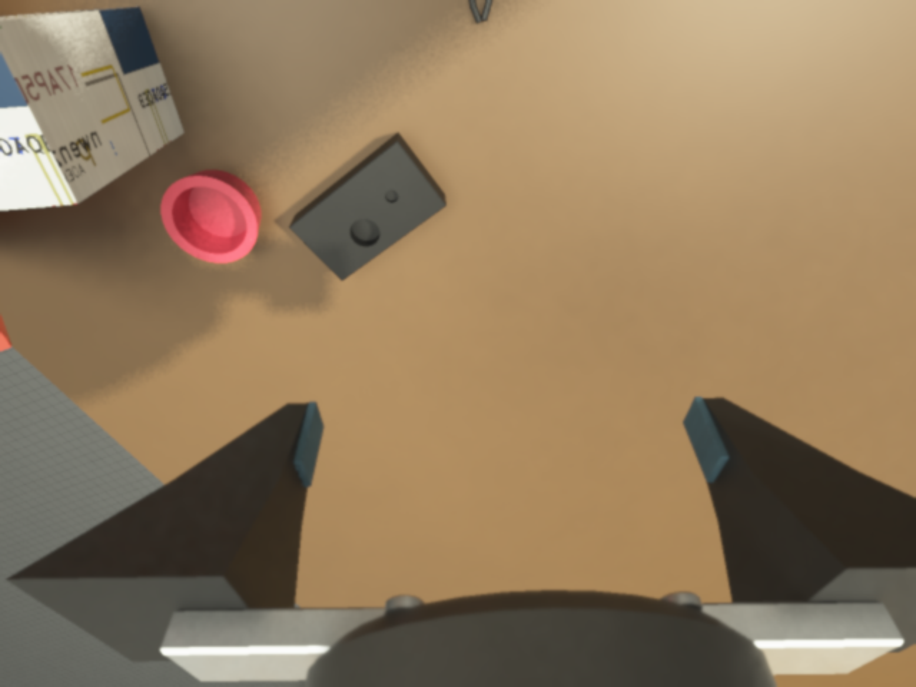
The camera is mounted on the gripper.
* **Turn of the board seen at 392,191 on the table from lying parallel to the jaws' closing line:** 35°
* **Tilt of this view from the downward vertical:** 35°
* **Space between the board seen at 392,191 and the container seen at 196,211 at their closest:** 1.4 cm
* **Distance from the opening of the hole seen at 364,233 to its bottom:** 0.7 cm
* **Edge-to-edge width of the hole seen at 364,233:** 1.4 cm
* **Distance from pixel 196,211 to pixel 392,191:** 9.4 cm
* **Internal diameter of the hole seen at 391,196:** 0.6 cm
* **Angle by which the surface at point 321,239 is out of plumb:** 90°
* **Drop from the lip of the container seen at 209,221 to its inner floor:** 1.5 cm
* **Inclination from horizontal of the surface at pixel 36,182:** 0°
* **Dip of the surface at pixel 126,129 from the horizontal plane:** 90°
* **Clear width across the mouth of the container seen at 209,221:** 3.2 cm
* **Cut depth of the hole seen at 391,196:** 0.3 cm
